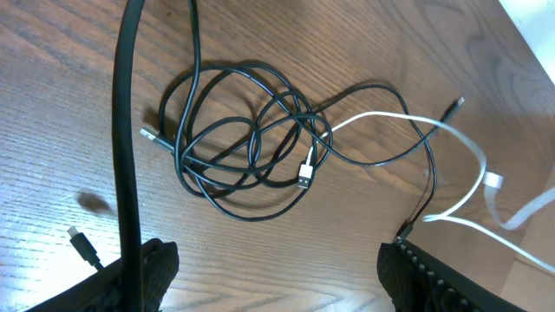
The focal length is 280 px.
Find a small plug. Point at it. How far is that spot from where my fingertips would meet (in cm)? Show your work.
Where the fingertips would meet: at (276, 256), depth ≈ 9.5 cm
Small plug: at (305, 172), depth ≈ 33.2 cm
Ahead = object depth − fingertip depth = 33.2 − 9.5 = 23.7 cm
Right of the fingertips ≈ 3.2 cm
Down from the fingertips ≈ -1.4 cm
Straight-line distance = √(ahead² + right² + down²) = √(23.7² + 3.2² + (-1.4)²) = 24.0 cm
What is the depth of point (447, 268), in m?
0.072
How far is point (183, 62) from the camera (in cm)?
24.5
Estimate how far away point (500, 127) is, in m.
0.551
